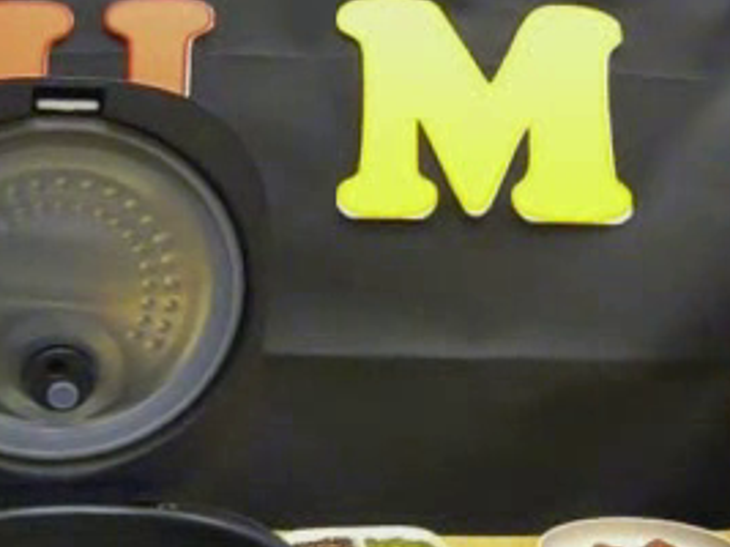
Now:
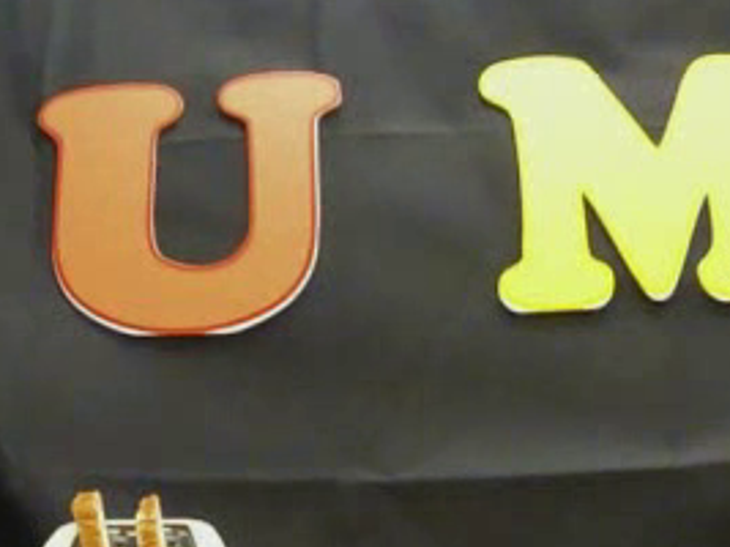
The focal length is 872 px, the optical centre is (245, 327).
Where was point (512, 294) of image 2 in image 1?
[347, 201]
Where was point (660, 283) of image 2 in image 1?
[477, 201]
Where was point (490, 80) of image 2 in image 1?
[348, 14]
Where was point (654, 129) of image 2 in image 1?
[489, 68]
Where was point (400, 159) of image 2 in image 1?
[260, 79]
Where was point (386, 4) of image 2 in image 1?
out of view
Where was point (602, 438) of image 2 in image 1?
[412, 331]
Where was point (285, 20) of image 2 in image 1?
out of view
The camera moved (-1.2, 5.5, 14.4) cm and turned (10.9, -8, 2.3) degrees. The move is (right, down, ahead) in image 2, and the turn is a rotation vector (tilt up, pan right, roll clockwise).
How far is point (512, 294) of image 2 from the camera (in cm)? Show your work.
Match in image 1: (347, 201)
Lens distortion: too large to triangulate
Depth by eye ≈ 80.1 cm
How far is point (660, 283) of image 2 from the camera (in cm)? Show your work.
Match in image 1: (477, 201)
Lens distortion: too large to triangulate
Depth by eye ≈ 77.1 cm
